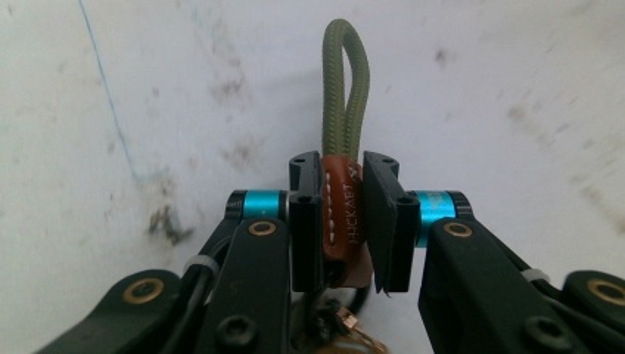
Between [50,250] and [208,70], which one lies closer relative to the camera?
[50,250]

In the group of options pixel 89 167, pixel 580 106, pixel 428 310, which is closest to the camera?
pixel 428 310

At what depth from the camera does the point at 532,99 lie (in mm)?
174

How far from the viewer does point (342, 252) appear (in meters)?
0.09

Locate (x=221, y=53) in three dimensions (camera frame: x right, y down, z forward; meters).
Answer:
(-0.048, -0.065, 0.167)

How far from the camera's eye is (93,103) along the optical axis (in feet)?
0.47

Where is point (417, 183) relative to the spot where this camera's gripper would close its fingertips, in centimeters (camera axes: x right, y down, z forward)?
(3.7, -0.5, 2.9)

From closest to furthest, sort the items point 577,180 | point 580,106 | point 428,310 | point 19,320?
point 428,310 < point 19,320 < point 577,180 < point 580,106

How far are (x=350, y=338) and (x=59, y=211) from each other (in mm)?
116

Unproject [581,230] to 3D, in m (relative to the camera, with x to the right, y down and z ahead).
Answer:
(0.118, 0.024, 0.140)

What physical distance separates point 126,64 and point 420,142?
15.0 centimetres

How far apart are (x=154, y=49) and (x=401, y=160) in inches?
5.38

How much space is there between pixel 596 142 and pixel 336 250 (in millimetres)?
162

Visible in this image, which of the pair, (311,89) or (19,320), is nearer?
(19,320)

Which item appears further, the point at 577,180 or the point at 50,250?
the point at 577,180

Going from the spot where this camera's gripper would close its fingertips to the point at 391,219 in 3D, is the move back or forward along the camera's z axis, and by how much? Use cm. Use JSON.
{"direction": "back", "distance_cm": 3.7}

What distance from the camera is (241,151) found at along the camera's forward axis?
0.14 meters

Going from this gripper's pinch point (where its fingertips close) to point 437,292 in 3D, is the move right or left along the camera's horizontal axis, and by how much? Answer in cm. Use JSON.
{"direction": "right", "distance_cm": 1.9}

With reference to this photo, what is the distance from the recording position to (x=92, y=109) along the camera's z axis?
5.63 inches

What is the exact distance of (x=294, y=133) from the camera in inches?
5.83

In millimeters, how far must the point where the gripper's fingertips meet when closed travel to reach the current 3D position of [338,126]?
27

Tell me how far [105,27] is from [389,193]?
17.6cm

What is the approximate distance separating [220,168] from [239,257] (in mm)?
79

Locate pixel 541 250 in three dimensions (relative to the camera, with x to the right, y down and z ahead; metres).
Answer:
(0.096, 0.031, 0.133)

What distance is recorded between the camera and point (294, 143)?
0.14 meters

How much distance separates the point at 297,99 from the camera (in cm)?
15.8

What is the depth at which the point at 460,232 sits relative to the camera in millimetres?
74
